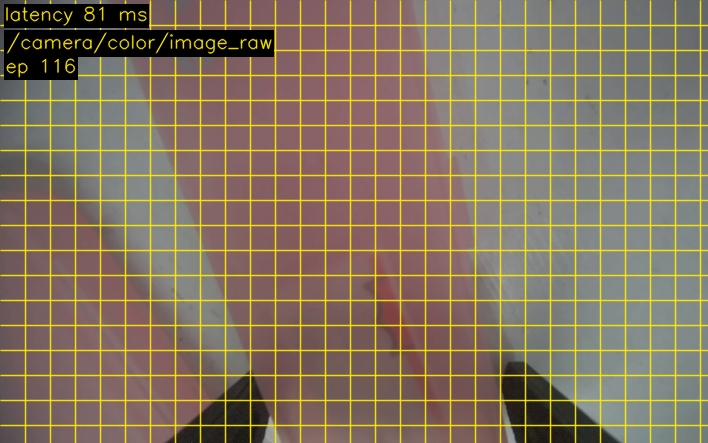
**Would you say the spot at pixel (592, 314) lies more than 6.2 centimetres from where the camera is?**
yes

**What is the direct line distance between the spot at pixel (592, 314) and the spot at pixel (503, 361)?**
3.5 centimetres

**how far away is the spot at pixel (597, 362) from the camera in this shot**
9.2 centimetres

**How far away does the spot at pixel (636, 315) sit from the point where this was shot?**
8.8 centimetres

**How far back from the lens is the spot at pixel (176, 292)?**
8.7 centimetres

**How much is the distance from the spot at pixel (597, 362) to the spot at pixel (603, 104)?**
8.5 centimetres

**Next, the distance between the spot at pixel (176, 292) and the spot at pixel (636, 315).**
16.4 centimetres

